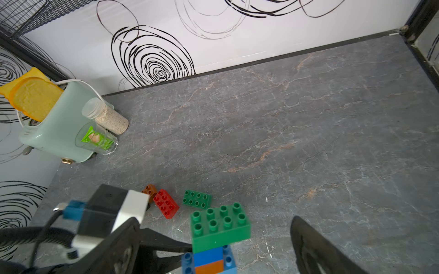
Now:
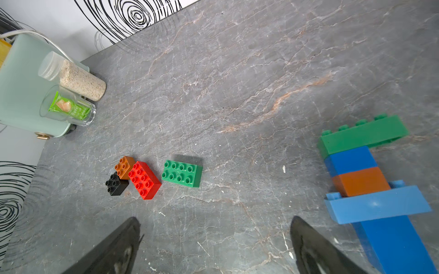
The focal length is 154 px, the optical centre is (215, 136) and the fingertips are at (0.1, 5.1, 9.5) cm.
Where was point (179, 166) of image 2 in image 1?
[196, 194]
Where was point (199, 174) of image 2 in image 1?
[210, 200]
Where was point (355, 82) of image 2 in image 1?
[306, 149]
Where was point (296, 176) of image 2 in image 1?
[273, 205]
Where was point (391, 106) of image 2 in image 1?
[323, 166]
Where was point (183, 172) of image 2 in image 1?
[200, 199]
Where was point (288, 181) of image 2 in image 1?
[269, 207]
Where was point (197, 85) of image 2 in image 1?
[208, 135]
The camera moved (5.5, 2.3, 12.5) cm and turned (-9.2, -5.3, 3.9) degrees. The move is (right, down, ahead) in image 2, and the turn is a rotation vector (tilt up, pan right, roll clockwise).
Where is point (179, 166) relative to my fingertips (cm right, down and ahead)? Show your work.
Same point in image 1: (196, 194)
Lens distortion: small
Without the rotation = (196, 194) rotated by (9.2, 5.3, -3.9) degrees = (214, 168)
Parallax in x = 214 − 179 = 35 px
Pixels from centre = 214 − 215 = -1 px
Depth = (focal length × move right − pixels from centre × move ahead) / parallax = (154 × 5.5 − (-1) × 12.5) / 35 = (847 − (-12.5)) / 35 = 859.5 / 35 = 24.6 cm
Right of the camera ≈ -5.7 cm
Down from the camera ≈ 4.5 cm
Offset = (right, down, depth) − fingertips = (-5.7, 4.5, 24.6) − (0.1, 5.1, 9.5) = (-5.8, -0.6, 15.1) cm
Is that point where the fingertips would close? no
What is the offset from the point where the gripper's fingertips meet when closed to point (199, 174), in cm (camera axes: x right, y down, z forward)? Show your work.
Same point in image 1: (210, 200)
Lens distortion: small
Without the rotation = (210, 200) rotated by (9.2, 5.3, -3.9) degrees = (228, 172)
Parallax in x = 228 − 199 = 29 px
Pixels from centre = 228 − 215 = 13 px
Depth = (focal length × move right − pixels from centre × move ahead) / parallax = (154 × 5.5 − 13 × 12.5) / 29 = (847 − 162.5) / 29 = 684.5 / 29 = 23.6 cm
Right of the camera ≈ -2.4 cm
Down from the camera ≈ 5.4 cm
Offset = (right, down, depth) − fingertips = (-2.4, 5.4, 23.6) − (0.1, 5.1, 9.5) = (-2.5, 0.3, 14.1) cm
Is that point where the fingertips would close? no
